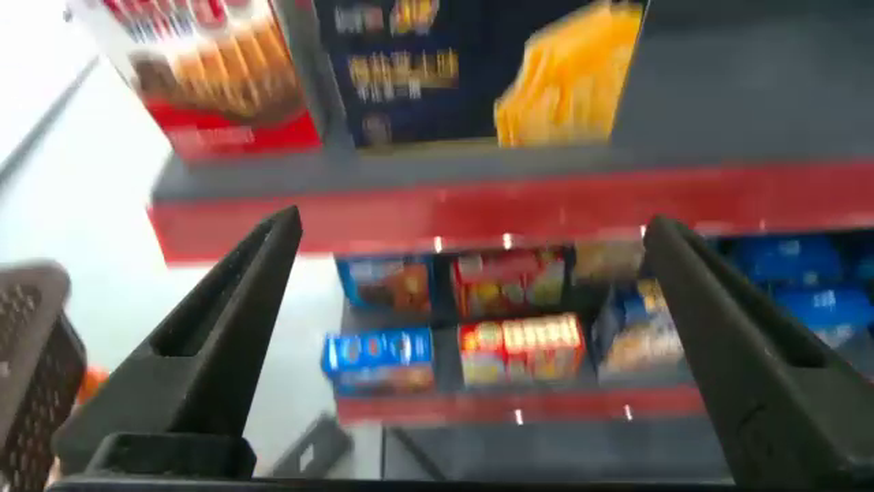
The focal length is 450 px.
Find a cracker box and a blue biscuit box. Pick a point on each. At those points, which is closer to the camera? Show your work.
Cracker box: at (195, 52), depth: about 22.7 cm
Blue biscuit box: at (380, 361), depth: about 51.0 cm
Compare the depths: 22.7 < 51.0
Closer to the camera: cracker box
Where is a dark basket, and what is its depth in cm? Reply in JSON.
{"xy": [41, 343], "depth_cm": 28.2}
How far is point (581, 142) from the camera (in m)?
0.263
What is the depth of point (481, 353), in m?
0.529
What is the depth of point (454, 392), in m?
0.565
